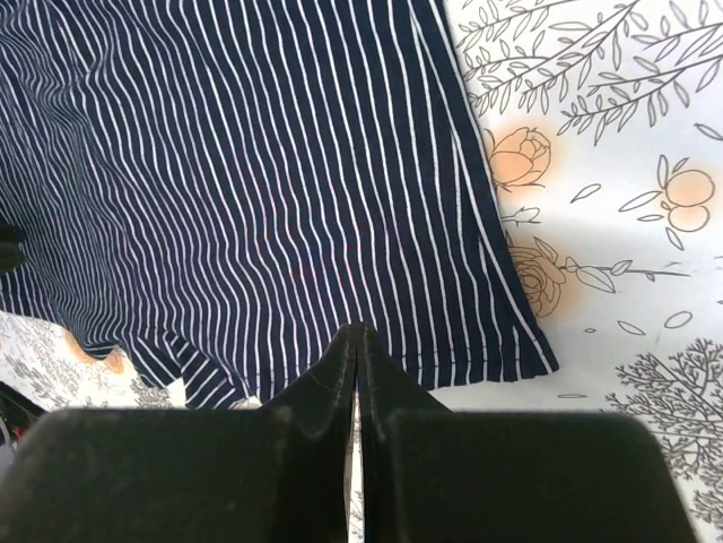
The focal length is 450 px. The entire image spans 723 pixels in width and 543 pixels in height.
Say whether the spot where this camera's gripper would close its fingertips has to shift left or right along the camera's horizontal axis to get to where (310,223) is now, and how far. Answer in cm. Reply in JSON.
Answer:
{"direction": "left", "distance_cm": 2.0}

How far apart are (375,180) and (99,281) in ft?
0.687

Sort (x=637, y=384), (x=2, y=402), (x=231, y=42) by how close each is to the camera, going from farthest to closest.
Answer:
1. (x=2, y=402)
2. (x=231, y=42)
3. (x=637, y=384)

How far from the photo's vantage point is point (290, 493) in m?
0.041

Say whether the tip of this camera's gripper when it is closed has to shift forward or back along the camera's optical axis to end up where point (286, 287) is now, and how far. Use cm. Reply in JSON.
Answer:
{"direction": "forward", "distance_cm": 4.9}

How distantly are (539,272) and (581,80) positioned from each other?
5.6cm

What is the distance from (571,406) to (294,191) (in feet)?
0.425

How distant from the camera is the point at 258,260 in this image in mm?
201

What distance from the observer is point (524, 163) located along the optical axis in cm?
13.2

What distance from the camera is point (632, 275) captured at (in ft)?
0.420

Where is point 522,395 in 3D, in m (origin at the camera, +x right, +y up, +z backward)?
(0.058, -0.043, -0.160)

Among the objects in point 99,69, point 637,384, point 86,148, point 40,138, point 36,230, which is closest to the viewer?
point 637,384

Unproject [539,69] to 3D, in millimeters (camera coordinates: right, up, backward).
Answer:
(49, 57, -122)

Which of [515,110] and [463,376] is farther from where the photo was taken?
[463,376]

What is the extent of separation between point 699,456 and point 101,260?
0.301 meters

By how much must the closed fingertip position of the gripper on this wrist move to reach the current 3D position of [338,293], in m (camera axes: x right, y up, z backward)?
(-0.008, 0.012, -0.035)

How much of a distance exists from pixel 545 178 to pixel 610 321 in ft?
0.159

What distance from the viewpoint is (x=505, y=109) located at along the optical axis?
13.0 centimetres

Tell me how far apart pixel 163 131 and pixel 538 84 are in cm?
16.1

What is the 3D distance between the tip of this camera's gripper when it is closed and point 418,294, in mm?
30

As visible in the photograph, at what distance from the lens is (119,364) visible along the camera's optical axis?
313 millimetres

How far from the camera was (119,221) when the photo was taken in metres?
0.243

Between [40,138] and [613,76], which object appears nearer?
[613,76]

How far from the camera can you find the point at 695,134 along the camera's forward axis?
11.0 centimetres

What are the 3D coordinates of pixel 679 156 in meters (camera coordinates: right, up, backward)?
(0.082, 0.031, -0.113)

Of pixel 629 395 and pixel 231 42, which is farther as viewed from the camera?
pixel 231 42

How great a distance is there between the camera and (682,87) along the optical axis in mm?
108
